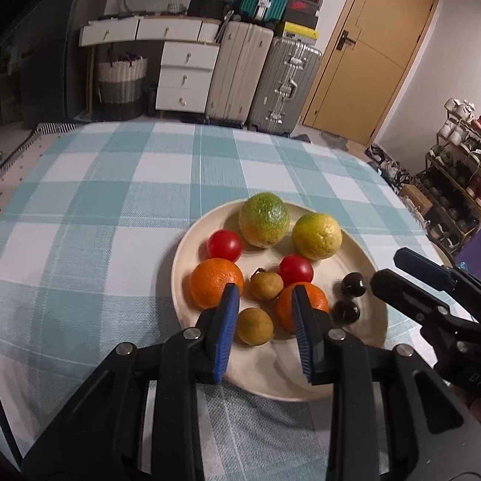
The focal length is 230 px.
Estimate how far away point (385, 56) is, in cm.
147.9
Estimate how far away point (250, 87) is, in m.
1.25
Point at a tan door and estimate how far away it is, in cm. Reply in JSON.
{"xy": [365, 63], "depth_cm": 155.8}
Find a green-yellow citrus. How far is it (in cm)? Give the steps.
Position in the image: (264, 220)
Opposite edges: (247, 198), (279, 241)
Size in pixels = √((279 − 247)² + (241 − 198)²) = 54 px
Real size ≈ 4.8 cm
Depth = focal length × real size / size in pixels = 230 × 4.8 / 54 = 20.4 cm
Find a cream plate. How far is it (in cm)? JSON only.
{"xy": [272, 385], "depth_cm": 13.4}
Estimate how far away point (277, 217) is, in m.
0.20
